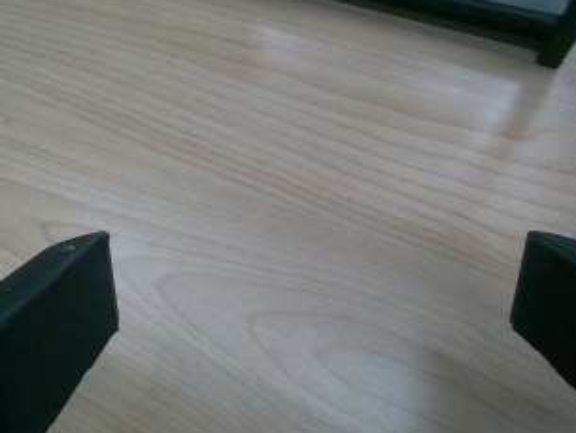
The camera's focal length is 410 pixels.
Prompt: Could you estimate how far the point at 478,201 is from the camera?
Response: It's 14.8 centimeters away.

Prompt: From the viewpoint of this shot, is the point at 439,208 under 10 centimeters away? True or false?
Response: false

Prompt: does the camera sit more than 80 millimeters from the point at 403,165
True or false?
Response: true

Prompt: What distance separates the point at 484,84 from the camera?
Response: Roughly 19.2 centimeters from the viewpoint.

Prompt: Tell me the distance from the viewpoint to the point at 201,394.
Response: Close to 10.4 centimeters.

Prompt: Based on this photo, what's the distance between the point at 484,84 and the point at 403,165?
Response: It comes to 7.3 centimeters.

